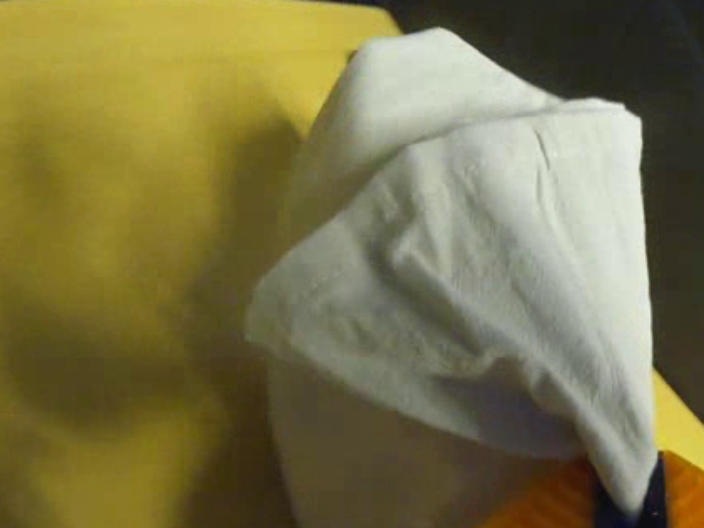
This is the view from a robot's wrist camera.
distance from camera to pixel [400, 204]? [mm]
117 millimetres.
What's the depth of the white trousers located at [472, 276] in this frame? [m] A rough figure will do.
0.11 metres.
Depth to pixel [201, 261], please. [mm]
285 millimetres.
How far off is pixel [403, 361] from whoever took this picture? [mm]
117 millimetres.
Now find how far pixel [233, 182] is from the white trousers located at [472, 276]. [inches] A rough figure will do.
10 inches.
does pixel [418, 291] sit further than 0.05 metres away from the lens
Yes.
